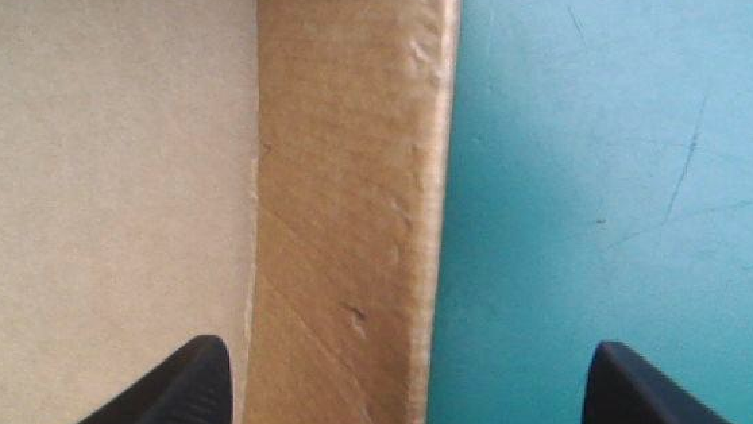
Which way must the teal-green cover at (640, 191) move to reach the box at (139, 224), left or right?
Left.

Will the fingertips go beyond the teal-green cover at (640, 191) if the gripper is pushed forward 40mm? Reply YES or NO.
NO.

